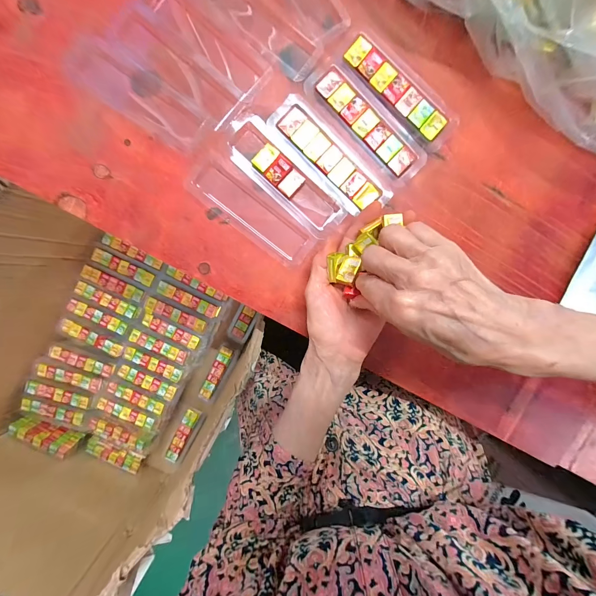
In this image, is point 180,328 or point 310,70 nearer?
point 310,70

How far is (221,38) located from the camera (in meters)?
0.27

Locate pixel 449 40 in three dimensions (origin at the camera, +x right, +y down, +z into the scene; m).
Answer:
(0.155, -0.264, 0.286)

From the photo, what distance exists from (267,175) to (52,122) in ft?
0.69

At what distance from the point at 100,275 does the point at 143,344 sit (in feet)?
0.52

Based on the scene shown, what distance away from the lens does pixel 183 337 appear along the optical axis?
572 millimetres

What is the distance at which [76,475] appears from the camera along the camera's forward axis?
0.59 m

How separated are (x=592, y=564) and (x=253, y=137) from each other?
0.40 m

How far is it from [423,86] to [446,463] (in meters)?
0.40

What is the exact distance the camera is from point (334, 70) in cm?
27.0

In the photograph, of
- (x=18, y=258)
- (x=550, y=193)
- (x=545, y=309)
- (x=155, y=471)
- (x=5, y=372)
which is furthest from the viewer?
(x=155, y=471)

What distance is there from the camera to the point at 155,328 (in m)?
0.57

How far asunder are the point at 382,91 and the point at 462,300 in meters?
0.23

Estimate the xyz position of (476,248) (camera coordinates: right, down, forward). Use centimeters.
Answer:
(19.2, -5.3, 30.1)

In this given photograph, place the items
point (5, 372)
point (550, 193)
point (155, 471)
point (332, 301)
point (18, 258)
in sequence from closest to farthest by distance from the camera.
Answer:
1. point (332, 301)
2. point (550, 193)
3. point (18, 258)
4. point (5, 372)
5. point (155, 471)

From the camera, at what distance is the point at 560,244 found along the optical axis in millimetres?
307

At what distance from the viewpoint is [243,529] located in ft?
0.87

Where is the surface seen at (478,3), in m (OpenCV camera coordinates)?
(0.156, -0.254, 0.241)

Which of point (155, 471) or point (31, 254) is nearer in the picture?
point (31, 254)

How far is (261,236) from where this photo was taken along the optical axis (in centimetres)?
28.5

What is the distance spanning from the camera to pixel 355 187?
0.28 metres

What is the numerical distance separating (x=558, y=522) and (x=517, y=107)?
368 mm

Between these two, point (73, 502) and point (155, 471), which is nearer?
point (73, 502)
